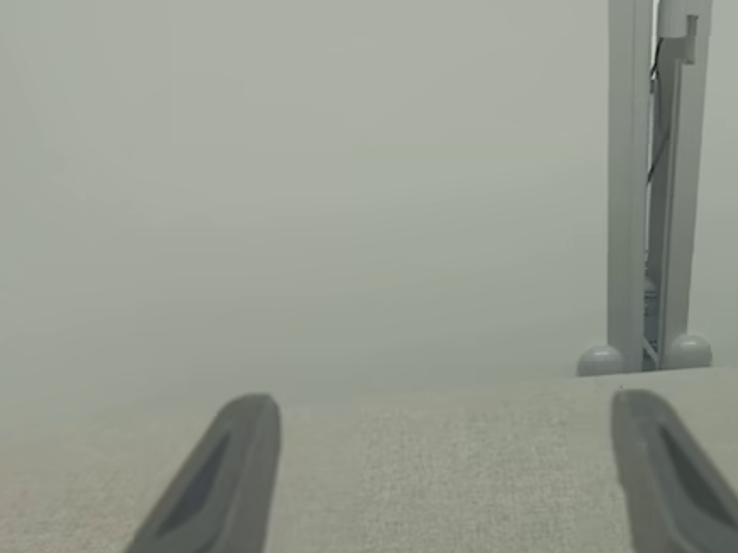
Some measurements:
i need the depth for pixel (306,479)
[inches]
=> 14.3 in.
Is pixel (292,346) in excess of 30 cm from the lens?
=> Yep.
